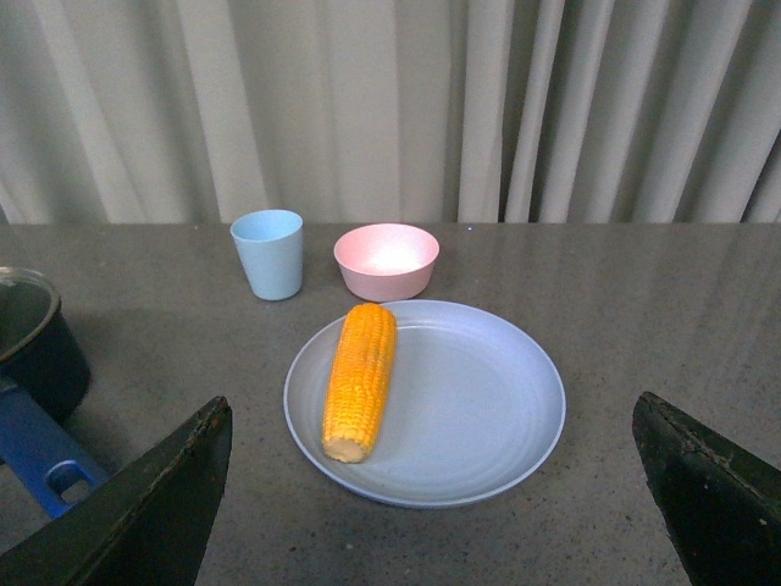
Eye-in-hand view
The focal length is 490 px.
Question: If the corn located at column 359, row 383 were pushed directly away from the pot handle located at column 57, row 473, would it move to the right or left in the image?
Answer: right

Question: If a robot sorting these two by position mixed up its rule and ordered them left-to-right instead of right-to-left, which comes first, the pot handle located at column 57, row 473 or the corn located at column 359, row 383?
Answer: the pot handle

Question: With image rows numbered from the top starting at zero, is the row number of the corn located at column 359, row 383 smaller than that of the pot handle located at column 57, row 473?
Answer: yes

